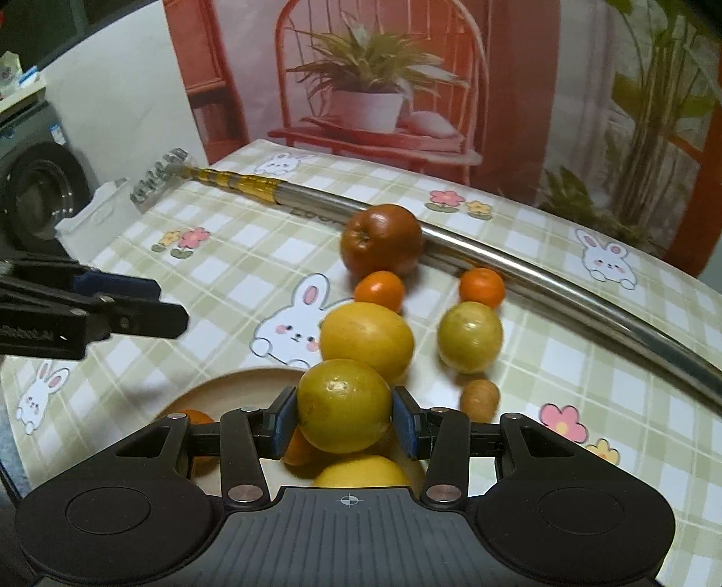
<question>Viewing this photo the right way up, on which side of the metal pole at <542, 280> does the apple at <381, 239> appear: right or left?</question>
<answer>left</answer>
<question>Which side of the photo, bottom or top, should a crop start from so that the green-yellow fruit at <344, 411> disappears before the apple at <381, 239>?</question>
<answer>bottom</answer>
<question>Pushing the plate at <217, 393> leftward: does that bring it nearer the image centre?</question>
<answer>no</answer>
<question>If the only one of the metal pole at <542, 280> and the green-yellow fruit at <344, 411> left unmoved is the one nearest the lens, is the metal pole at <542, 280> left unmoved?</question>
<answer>no</answer>
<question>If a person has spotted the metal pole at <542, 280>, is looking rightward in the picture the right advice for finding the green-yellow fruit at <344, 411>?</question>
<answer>no</answer>
